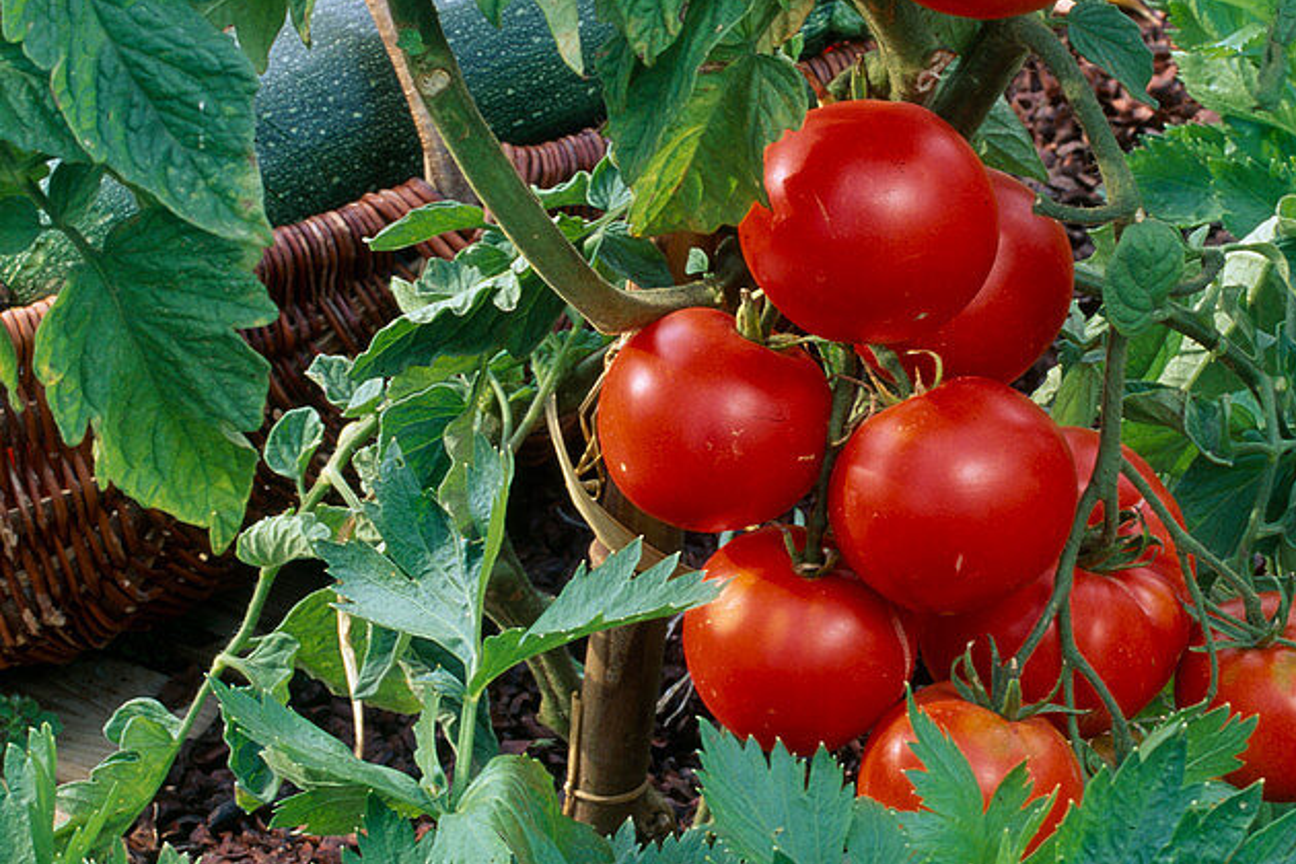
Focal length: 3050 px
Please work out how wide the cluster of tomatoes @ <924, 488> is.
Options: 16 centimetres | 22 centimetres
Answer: 16 centimetres
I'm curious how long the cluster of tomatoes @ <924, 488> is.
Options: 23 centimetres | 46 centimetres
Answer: 23 centimetres
